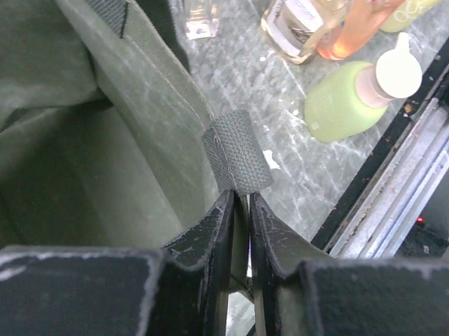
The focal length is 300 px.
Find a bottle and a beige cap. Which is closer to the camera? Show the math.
Bottle: pixel (350, 100), depth ≈ 33.5 cm
Beige cap: pixel (398, 69), depth ≈ 28.8 cm
Compare the depths: 28.8 < 33.5
Answer: beige cap
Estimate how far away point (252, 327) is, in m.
0.422
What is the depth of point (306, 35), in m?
0.380
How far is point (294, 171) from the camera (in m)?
0.451
